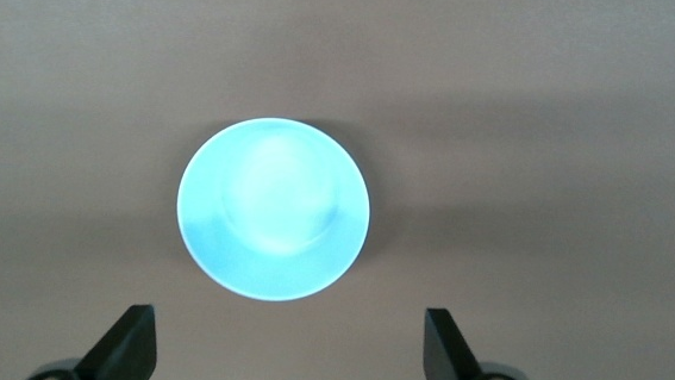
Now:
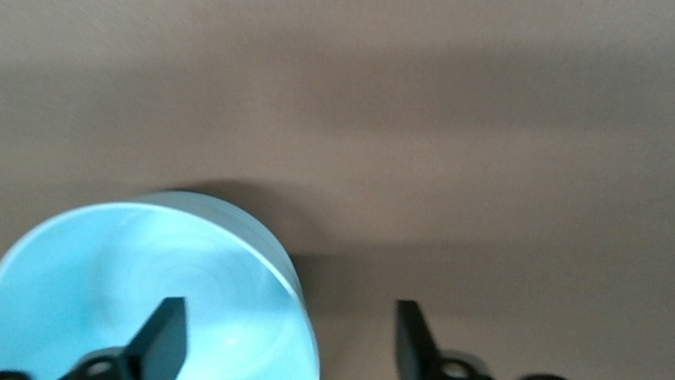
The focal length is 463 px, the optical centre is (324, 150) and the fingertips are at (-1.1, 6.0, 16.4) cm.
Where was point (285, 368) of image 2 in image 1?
[337, 232]
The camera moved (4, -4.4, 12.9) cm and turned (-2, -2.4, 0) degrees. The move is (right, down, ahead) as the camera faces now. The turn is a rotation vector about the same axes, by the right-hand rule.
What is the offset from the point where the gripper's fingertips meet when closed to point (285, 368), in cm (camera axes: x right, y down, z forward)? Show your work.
Same point in image 1: (337, 232)
Lens distortion: small
With the camera's turn undone = (337, 232) rotated by (2, 2.4, 0) degrees = (356, 216)
Shift in y = 216 - 368 = -152 px
Pixels from centre = 216 - 150 = 66 px
Depth = (focal length * move down - pixels from centre * move ahead) / shift = (463 * (-4.4) - 66 * 12.9) / (-152) = (-2037.2 - 851.4) / (-152) = -2888.6 / (-152) = 19.0 cm
Right of the camera = (x - centre x) * depth / focal length = (285 - 324) * 19.0 / 463 = -1.6 cm
Down from the camera = (y - centre y) * depth / focal length = (368 - 150) * 19.0 / 463 = 8.9 cm
From the fingertips = (right, down, depth) - fingertips = (-1.6, 8.9, 19.0) - (-1.1, 6.0, 16.4) = (-0.5, 2.9, 2.6) cm
Between the fingers? no
